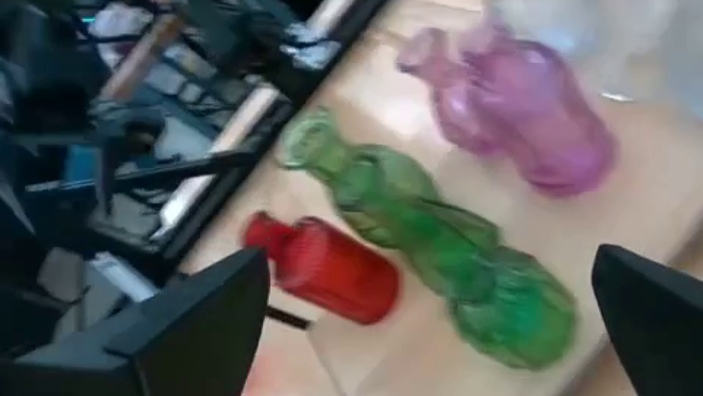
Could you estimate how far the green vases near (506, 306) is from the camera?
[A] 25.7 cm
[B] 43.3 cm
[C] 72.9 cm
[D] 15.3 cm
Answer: [A] 25.7 cm
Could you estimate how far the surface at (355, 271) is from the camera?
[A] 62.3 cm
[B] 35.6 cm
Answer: [B] 35.6 cm
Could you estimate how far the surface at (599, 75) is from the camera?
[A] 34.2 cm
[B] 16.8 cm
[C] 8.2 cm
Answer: [A] 34.2 cm
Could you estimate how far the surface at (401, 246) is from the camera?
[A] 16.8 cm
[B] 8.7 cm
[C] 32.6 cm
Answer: [C] 32.6 cm
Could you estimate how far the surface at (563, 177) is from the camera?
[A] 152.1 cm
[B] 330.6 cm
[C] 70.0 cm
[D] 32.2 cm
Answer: [D] 32.2 cm
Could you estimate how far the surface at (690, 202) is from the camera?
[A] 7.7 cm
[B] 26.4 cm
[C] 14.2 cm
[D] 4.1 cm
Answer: [B] 26.4 cm
